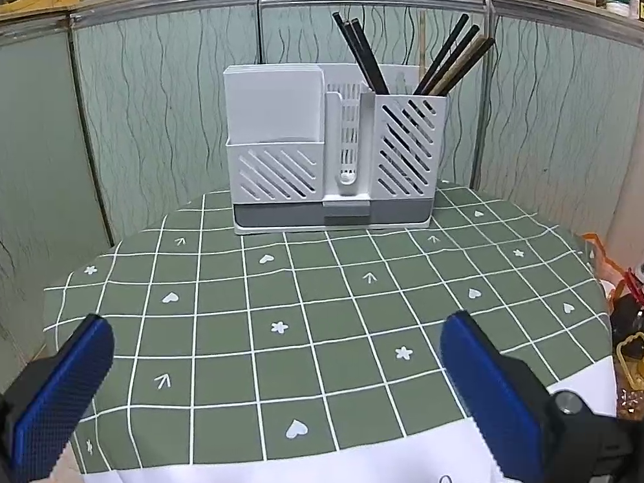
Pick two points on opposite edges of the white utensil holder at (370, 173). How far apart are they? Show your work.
True size ≈ 23.8 cm
Opposite edges: (226, 150), (443, 143)
Size in pixels = √((443 − 226)² + (150 − 143)²) = 217 px
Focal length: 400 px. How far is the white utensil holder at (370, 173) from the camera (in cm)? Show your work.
Depth = focal length × true size / size in pixels = 400 × 23.8 / 217 = 43.9 cm
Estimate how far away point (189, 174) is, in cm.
90.1
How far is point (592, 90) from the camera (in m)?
0.613
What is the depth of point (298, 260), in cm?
41.4
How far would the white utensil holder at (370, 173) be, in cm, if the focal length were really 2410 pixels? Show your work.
Depth = focal length × true size / size in pixels = 2410 × 23.8 / 217 = 264.3 cm
